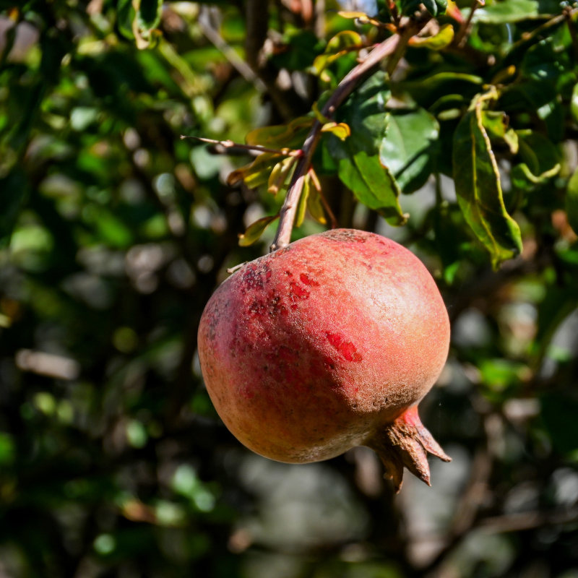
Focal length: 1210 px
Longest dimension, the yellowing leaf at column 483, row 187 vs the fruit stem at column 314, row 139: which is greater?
fruit stem
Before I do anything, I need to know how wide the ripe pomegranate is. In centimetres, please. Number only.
7.8
